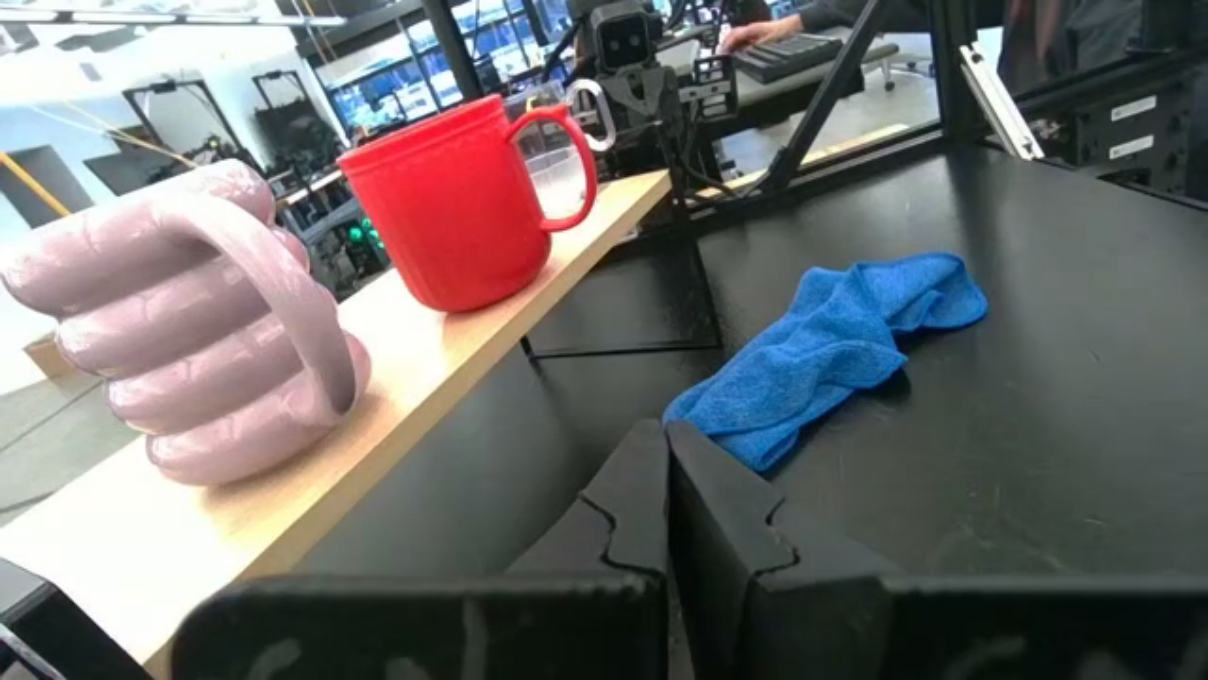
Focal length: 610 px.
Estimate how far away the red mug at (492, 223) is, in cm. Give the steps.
Physical span ≈ 8.9 cm
Edges: (446, 111), (519, 287)
Span in pixels = sqrt((519 - 446)^2 + (287 - 111)^2) = 191 px
Distance = focal length * physical span / span in pixels = 610 * 8.9 / 191 = 28.4 cm
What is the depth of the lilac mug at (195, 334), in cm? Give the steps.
Physical span ≈ 10.0 cm
Edges: (115, 202), (274, 464)
Span in pixels = sqrt((274 - 115)^2 + (464 - 202)^2) = 306 px
Distance = focal length * physical span / span in pixels = 610 * 10.0 / 306 = 19.9 cm
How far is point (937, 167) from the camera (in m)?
0.660
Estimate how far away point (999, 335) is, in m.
0.381
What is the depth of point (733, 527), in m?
0.067
